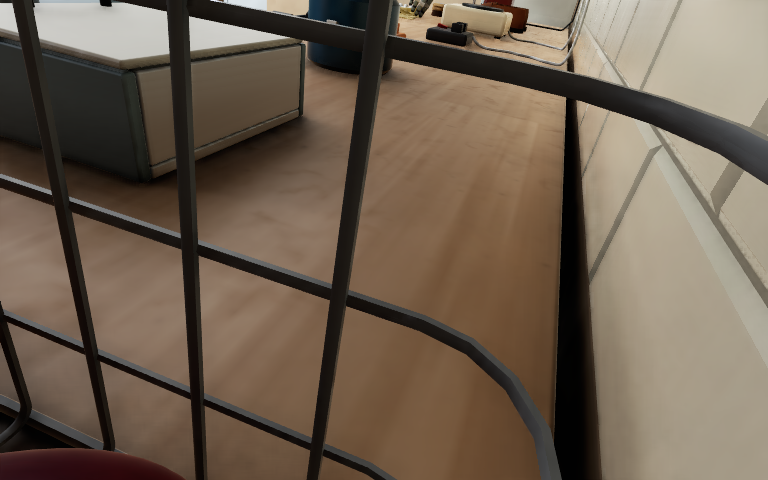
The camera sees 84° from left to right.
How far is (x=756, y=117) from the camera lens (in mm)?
104

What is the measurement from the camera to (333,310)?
2.69 inches

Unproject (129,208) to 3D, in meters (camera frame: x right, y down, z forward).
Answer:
(-0.130, -0.016, 0.220)

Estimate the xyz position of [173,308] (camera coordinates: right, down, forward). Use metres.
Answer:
(-0.081, 0.026, 0.165)

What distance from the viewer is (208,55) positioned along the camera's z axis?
0.860 ft

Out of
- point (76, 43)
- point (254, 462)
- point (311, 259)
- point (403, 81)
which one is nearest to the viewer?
point (254, 462)

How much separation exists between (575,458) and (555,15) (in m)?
2.563

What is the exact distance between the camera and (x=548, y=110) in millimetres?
546

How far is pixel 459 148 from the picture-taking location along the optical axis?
0.372 meters

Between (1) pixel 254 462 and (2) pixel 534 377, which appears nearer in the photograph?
(1) pixel 254 462

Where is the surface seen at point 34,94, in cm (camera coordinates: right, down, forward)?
(-5.7, -2.4, 7.0)

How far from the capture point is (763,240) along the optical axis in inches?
3.40

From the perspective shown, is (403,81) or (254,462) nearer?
(254,462)

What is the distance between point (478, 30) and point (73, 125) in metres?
1.211

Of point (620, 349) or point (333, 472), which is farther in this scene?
point (620, 349)

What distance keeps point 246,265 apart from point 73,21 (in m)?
0.298

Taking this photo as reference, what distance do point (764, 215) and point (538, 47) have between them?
4.187 feet

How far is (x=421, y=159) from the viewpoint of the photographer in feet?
1.106

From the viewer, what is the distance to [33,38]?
0.066 meters

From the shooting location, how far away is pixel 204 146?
0.281m

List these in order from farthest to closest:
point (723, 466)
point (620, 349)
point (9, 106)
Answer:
point (9, 106) > point (620, 349) > point (723, 466)

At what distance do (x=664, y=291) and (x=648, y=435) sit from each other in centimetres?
4.1

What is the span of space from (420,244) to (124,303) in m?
0.137
